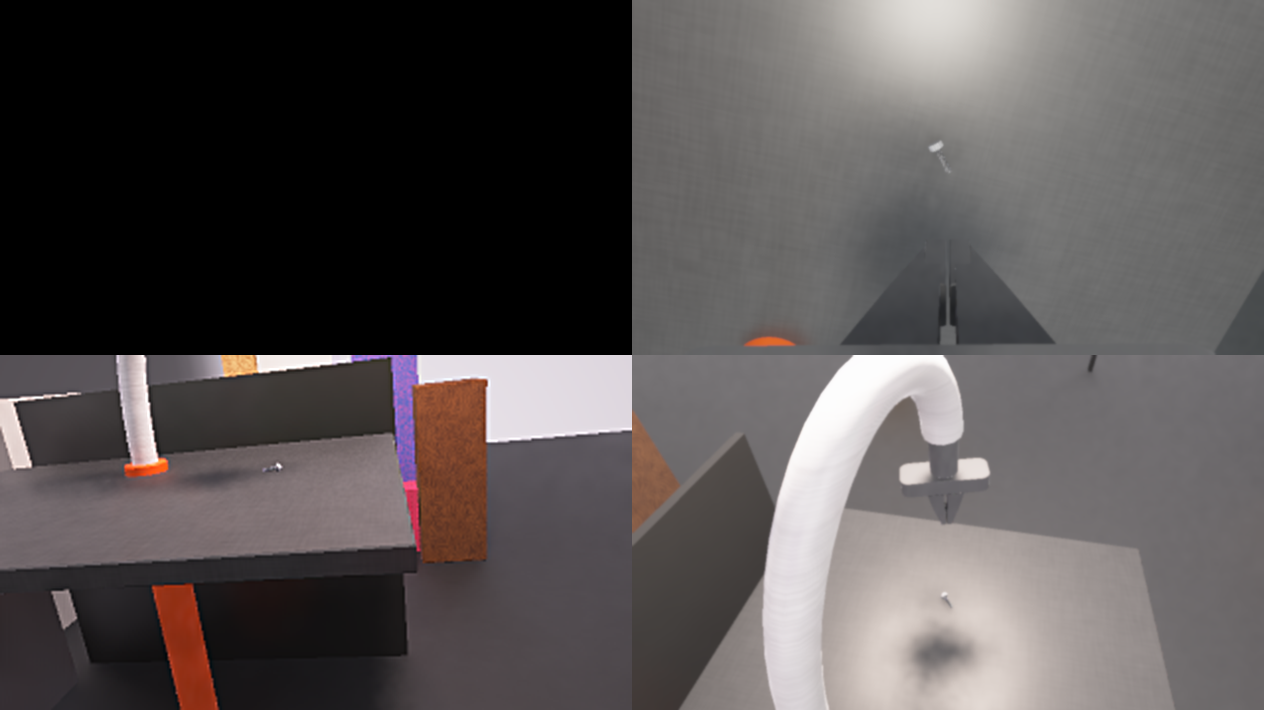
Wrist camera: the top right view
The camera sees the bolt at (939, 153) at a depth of thirty-seven centimetres.
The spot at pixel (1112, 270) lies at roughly forty-three centimetres from the camera.
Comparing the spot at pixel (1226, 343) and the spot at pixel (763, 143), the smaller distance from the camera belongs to the spot at pixel (763, 143).
